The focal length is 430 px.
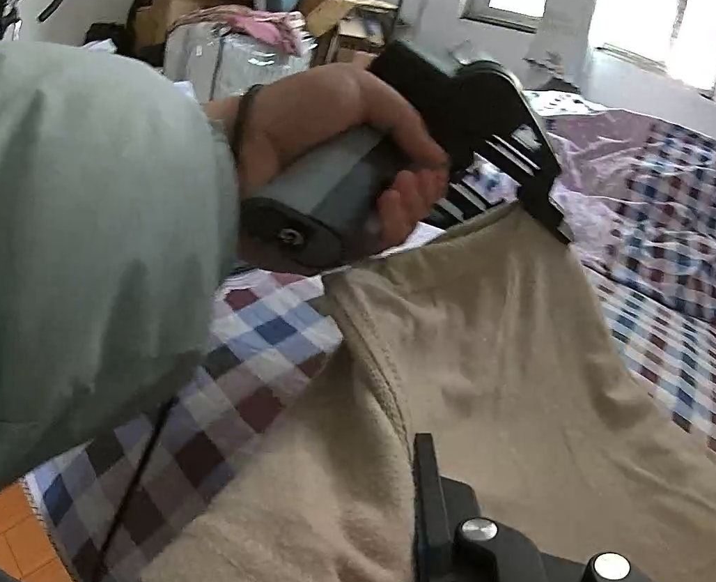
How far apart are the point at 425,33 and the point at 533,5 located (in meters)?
0.434

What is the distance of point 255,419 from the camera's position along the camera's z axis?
23.0cm

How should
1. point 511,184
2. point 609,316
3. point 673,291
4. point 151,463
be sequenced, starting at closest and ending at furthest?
point 151,463 < point 609,316 < point 673,291 < point 511,184

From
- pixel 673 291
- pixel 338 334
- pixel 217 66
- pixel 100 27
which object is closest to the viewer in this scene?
pixel 338 334

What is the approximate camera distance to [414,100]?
208mm

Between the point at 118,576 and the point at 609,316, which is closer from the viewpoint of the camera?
the point at 118,576

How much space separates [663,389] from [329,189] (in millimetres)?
393

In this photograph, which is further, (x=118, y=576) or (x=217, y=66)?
(x=217, y=66)

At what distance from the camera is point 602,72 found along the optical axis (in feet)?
3.619

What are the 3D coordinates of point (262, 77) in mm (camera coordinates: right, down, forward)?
(-306, -666, 1195)

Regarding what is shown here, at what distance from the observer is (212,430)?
0.731 ft

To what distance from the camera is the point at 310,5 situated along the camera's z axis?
1.302 m

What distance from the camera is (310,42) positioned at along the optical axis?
1253mm

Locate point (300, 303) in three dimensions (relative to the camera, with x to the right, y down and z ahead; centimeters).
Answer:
(-4.4, 0.9, 32.6)

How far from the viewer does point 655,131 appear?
0.772m

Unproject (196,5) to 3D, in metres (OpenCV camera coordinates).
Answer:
(-0.597, -1.027, 1.198)

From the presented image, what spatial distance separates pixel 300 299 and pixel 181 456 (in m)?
0.156

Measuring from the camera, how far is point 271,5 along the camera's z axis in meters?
1.231

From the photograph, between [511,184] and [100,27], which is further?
[100,27]

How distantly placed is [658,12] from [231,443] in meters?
1.681

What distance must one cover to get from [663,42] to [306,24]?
121.3cm

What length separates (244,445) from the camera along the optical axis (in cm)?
21.6

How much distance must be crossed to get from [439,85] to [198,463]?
237 millimetres
